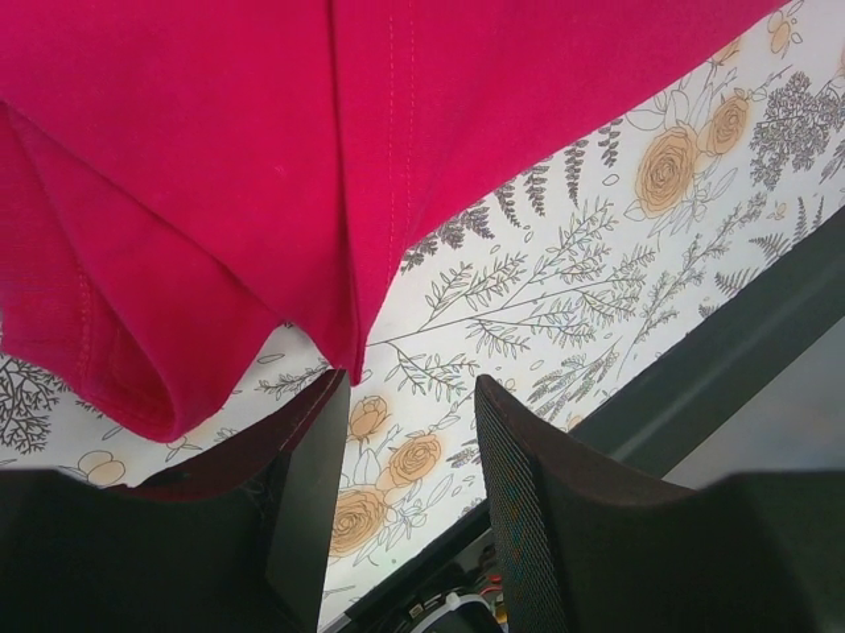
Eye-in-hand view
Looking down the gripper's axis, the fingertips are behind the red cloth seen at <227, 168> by 3.1 cm.
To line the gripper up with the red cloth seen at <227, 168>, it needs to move 4.5 cm left.
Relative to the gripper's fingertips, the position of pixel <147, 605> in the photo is lower.
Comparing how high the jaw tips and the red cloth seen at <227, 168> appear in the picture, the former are lower.
